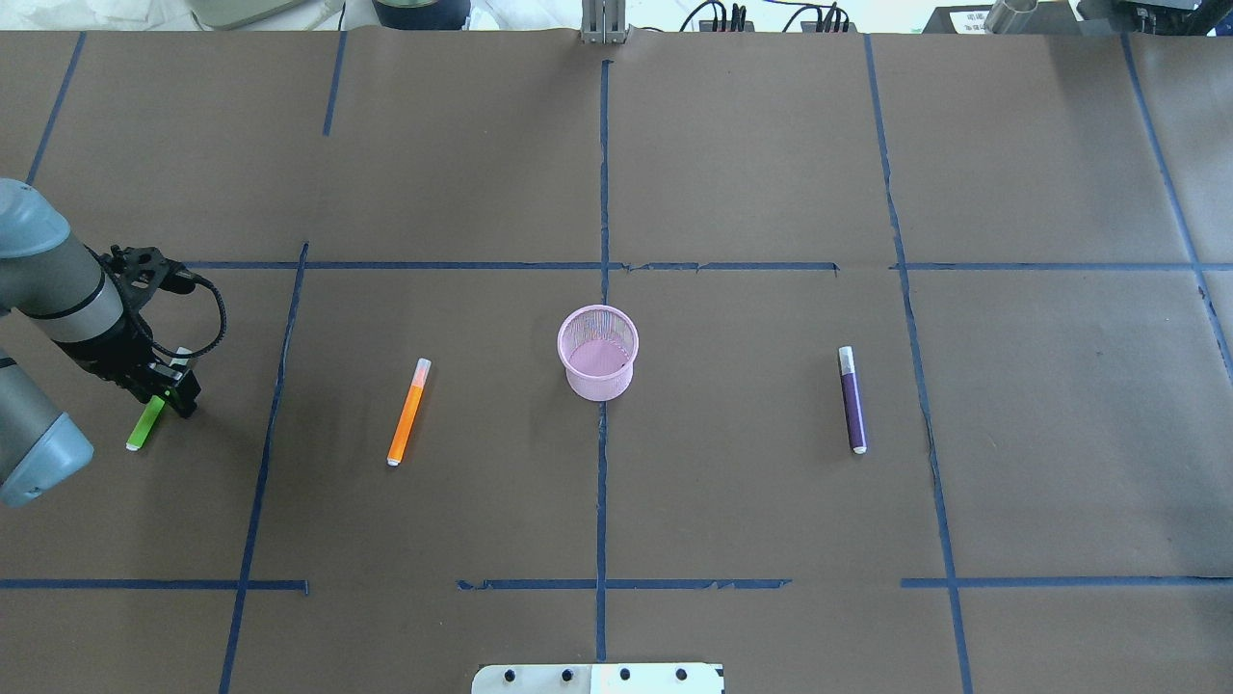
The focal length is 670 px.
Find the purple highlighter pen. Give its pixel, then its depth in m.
(853, 410), 0.824 m
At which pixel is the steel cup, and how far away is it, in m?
(1002, 18), 1.080 m
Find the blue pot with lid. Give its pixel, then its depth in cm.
(406, 14), 109.6 cm
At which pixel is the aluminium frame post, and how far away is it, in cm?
(603, 21), 98.9 cm
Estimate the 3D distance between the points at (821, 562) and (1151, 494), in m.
0.408
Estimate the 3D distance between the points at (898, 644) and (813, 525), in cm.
14.9
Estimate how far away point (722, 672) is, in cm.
72.4
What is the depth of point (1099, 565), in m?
0.768
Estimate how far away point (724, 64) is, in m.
1.025
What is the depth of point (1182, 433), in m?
0.824
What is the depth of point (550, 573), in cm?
76.1
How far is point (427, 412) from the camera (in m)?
0.825
